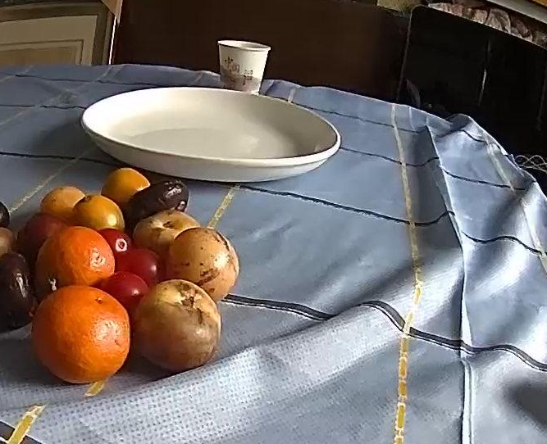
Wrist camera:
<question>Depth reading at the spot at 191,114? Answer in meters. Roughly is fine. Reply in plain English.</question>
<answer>About 0.60 meters.</answer>
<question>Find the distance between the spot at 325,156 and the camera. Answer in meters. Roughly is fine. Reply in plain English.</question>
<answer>Estimated at 0.46 meters.</answer>
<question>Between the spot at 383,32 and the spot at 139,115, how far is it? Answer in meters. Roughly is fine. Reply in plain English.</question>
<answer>Estimated: 1.10 meters.</answer>
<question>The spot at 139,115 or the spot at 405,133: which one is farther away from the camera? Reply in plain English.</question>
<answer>The spot at 405,133 is further away.</answer>
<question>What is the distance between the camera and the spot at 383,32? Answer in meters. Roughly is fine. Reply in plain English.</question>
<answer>Looks like 1.43 meters.</answer>
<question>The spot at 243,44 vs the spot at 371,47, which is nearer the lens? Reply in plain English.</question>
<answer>Closer: the spot at 243,44</answer>
